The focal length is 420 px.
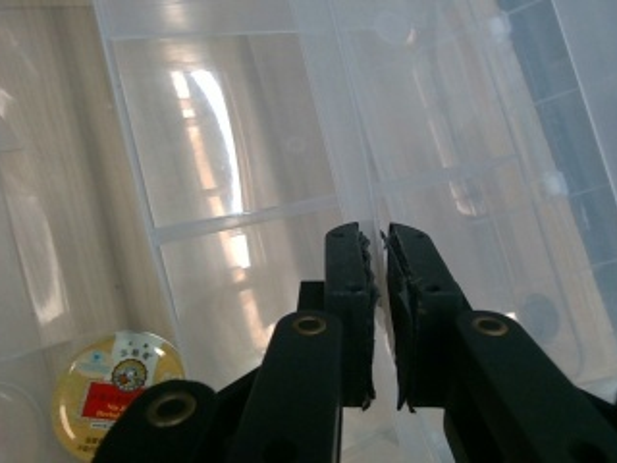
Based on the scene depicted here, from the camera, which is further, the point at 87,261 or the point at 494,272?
the point at 494,272

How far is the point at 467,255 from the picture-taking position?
1.067 feet

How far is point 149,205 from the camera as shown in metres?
0.282

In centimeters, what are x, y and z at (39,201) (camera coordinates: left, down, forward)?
(16.2, -1.8, 26.4)

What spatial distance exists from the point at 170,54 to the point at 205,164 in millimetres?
84

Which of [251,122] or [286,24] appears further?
[286,24]

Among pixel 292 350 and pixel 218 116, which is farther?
pixel 218 116

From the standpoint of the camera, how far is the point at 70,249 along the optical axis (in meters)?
0.264

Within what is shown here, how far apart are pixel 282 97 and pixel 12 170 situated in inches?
7.19

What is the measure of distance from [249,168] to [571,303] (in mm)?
298

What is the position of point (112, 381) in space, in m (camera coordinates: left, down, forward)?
(0.106, 0.081, 0.235)

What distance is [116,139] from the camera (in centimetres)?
28.4

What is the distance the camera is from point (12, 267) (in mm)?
254

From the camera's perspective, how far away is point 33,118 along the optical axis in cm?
27.1

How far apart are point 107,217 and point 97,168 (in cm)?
3.2

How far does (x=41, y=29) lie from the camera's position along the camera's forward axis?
0.282 meters

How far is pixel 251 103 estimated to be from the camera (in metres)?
0.317

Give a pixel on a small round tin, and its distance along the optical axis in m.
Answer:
[114, 392], 0.234 m
